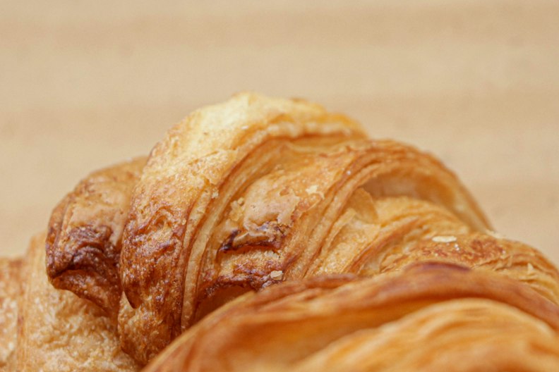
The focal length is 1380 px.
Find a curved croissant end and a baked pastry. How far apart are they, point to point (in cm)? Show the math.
Curved croissant end: at (92, 234), depth ~ 27.3 cm
Baked pastry: at (49, 341), depth ~ 28.1 cm
Offset across the image ~ 2.3 cm
Depth offset = 28.1 - 27.3 = 0.8 cm
Straight-line distance = sqrt(offset across the image**2 + depth offset**2) = sqrt(2.3**2 + 0.8**2) = 2.4 cm
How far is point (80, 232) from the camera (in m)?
0.274
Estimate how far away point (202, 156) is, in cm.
26.5
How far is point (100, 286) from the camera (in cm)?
27.4
